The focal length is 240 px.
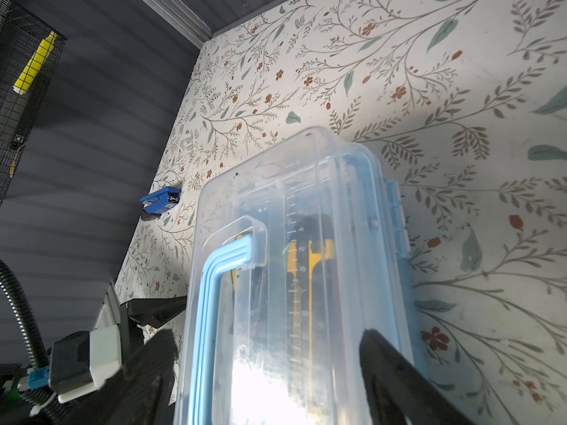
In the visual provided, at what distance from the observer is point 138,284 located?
555 mm

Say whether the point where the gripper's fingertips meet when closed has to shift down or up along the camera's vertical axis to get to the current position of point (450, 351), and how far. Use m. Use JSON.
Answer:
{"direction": "down", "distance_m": 0.046}

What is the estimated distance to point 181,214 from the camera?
1.646 ft

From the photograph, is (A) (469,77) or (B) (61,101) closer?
(A) (469,77)

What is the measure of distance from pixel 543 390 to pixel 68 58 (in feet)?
2.803

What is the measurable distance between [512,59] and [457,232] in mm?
137

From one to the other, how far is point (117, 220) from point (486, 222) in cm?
78.8

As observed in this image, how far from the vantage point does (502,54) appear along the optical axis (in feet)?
0.675

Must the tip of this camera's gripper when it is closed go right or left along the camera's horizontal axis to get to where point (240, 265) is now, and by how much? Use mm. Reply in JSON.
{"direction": "left", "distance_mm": 23}

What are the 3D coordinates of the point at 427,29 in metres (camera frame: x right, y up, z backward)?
(0.147, 0.176, -0.251)

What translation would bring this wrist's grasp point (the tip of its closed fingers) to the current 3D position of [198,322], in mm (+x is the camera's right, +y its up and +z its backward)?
(-53, -24, -72)

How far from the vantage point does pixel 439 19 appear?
24.6 cm

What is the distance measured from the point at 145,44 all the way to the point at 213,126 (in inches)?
13.67

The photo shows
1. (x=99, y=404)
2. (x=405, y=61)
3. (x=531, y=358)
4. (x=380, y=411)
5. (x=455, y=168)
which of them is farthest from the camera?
(x=405, y=61)

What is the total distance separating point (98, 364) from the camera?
18.7 cm

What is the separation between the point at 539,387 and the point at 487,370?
0.023 m

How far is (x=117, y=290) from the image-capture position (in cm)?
62.9

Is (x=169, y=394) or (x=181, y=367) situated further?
(x=181, y=367)

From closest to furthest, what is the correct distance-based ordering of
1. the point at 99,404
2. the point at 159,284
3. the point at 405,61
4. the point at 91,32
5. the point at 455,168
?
the point at 99,404 < the point at 455,168 < the point at 405,61 < the point at 159,284 < the point at 91,32

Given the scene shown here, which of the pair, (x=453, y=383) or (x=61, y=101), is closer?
(x=453, y=383)

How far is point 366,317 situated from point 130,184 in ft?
2.397

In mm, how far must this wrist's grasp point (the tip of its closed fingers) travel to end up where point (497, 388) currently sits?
170

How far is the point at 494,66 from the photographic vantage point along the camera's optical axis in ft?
0.680

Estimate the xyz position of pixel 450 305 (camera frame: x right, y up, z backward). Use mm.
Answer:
(124, -65, -189)

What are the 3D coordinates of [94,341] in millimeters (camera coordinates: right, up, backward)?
(-162, -103, -195)

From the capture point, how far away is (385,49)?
277 millimetres

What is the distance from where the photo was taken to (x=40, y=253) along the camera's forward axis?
21.83 inches
